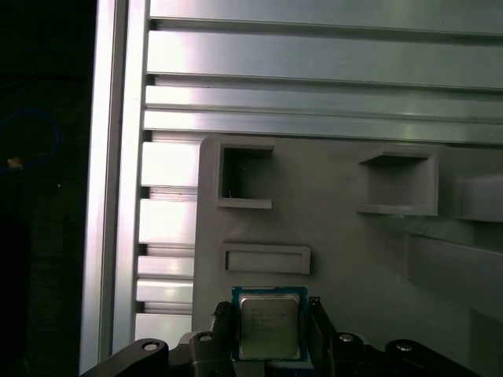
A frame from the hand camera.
[request] From this camera angle, which side of the grey-purple plastic fixture block near (401,173) should you avoid searching to find the grey fixture block near (241,257): right or left?
[reply] Right.
[request] Where would you grab the grey-purple plastic fixture block near (401,173), its left or right side, to pull it in toward the middle of the image?
[reply] Left.
